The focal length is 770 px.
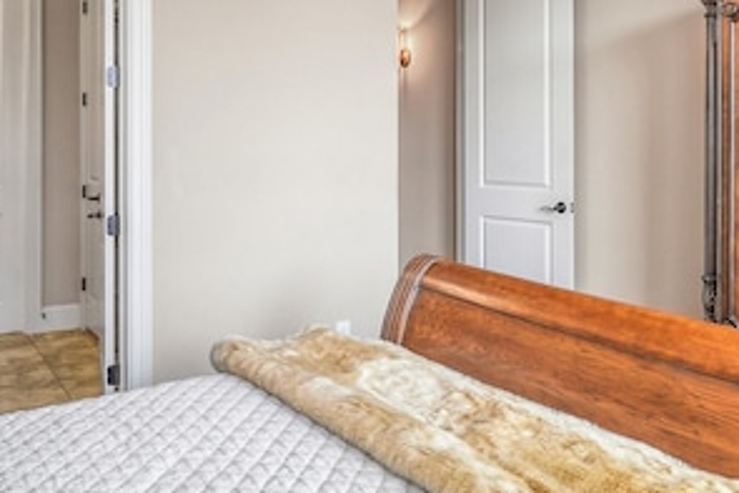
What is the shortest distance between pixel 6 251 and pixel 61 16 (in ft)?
5.05

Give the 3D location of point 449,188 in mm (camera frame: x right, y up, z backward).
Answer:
(520, 391, -5039)

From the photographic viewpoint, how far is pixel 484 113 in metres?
4.33

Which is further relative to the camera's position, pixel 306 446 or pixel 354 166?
pixel 354 166

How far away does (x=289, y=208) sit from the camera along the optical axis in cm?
339

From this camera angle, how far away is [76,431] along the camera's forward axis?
166 centimetres

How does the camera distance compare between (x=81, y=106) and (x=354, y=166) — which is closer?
(x=354, y=166)

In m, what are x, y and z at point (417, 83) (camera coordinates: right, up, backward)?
(0.33, 1.15, -5.32)

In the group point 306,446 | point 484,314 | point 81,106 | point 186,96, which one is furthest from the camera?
point 81,106

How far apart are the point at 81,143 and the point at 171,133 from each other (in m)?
2.07

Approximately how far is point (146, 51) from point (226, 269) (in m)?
0.94

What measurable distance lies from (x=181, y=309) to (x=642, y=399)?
6.65 ft

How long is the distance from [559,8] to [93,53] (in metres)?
2.67

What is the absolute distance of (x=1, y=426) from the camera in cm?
171

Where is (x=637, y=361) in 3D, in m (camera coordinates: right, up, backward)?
(0.55, -0.23, -1.63)

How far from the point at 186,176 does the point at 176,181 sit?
1.8 inches

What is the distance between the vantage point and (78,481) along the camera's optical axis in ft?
4.66

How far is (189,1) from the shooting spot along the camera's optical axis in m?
3.03

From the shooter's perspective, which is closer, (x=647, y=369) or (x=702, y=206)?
(x=647, y=369)

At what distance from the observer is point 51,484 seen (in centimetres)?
141

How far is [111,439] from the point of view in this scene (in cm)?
161

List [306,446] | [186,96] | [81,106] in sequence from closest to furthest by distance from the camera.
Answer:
[306,446], [186,96], [81,106]

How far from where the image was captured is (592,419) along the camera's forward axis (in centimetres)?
169
